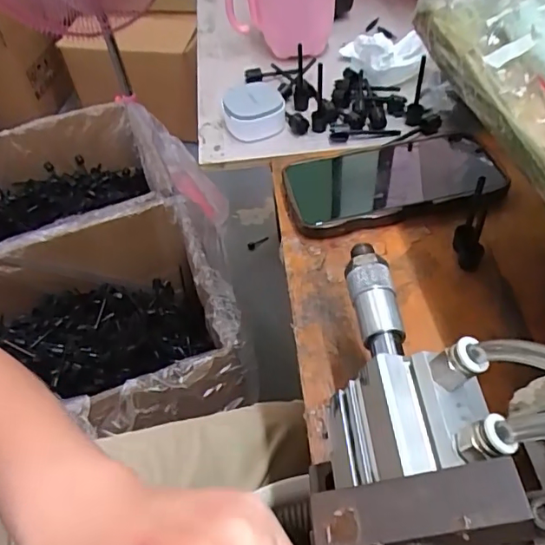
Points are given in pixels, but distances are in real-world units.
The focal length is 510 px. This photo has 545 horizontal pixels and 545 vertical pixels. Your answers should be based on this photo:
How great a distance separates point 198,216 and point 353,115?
441 mm

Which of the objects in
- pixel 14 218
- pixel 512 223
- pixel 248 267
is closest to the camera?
pixel 512 223

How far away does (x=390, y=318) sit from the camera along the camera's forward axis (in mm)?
253

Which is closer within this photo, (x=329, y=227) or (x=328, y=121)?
(x=329, y=227)

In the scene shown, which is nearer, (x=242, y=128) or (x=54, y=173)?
(x=242, y=128)

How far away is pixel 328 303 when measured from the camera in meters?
0.349

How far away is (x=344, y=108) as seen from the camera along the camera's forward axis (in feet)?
1.597

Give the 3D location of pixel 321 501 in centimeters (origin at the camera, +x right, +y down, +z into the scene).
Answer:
(1.7, 8.1, 18.2)

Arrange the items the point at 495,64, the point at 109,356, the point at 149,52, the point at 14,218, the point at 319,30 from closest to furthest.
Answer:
the point at 495,64 < the point at 319,30 < the point at 109,356 < the point at 14,218 < the point at 149,52

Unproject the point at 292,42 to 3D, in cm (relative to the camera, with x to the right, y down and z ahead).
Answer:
(2.4, -27.0, 60.4)

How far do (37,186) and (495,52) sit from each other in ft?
3.173

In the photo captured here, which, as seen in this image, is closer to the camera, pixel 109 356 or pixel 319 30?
pixel 319 30

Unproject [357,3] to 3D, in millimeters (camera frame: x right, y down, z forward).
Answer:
(99, -313, 598)

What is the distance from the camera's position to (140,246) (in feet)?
2.779

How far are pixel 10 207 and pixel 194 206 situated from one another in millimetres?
439

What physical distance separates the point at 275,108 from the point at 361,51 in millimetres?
112

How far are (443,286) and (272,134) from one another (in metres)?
0.217

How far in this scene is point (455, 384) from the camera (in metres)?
0.205

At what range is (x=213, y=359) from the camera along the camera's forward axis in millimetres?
624

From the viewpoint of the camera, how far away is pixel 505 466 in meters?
0.167

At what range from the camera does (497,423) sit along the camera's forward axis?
0.180 m

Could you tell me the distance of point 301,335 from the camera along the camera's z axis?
1.092ft

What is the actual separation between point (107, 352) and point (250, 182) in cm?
68.4
